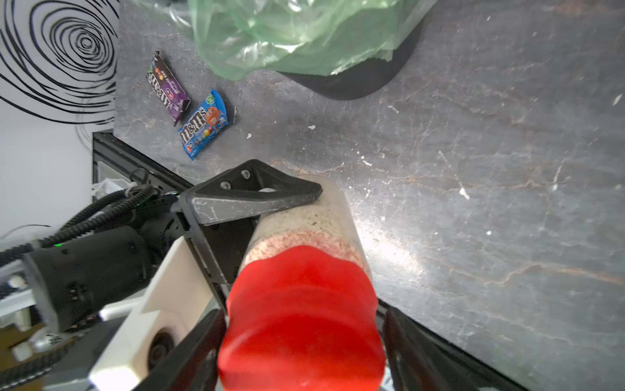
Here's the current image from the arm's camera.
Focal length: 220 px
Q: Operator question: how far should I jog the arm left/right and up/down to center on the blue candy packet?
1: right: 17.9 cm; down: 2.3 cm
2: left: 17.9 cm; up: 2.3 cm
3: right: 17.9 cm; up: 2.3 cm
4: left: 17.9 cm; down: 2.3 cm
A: 2
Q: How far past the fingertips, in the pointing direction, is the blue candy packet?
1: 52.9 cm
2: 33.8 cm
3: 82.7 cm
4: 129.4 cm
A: 2
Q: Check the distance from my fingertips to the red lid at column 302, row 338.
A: 2.4 cm.
